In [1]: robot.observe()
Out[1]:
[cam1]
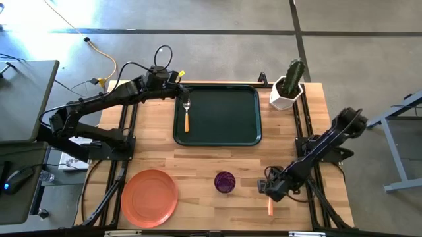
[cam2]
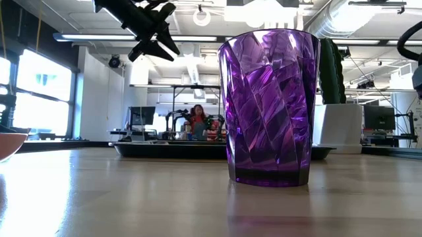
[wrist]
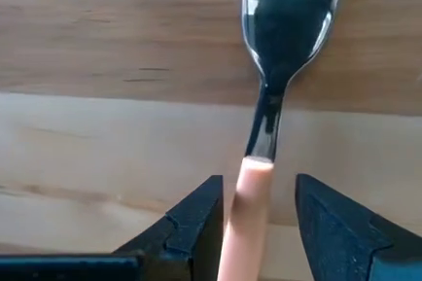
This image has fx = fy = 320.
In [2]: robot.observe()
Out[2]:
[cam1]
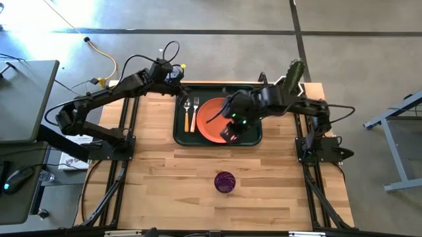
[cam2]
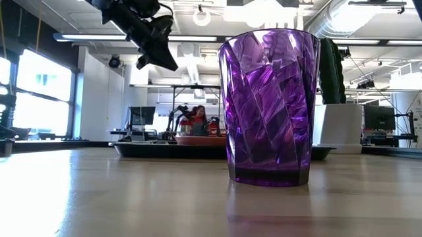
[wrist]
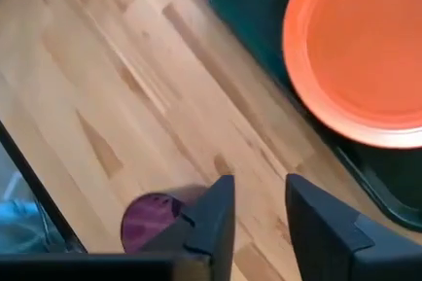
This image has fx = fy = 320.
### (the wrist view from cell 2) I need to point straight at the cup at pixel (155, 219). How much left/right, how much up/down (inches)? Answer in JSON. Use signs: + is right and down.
{"right_in": -3.5, "down_in": 5.4}

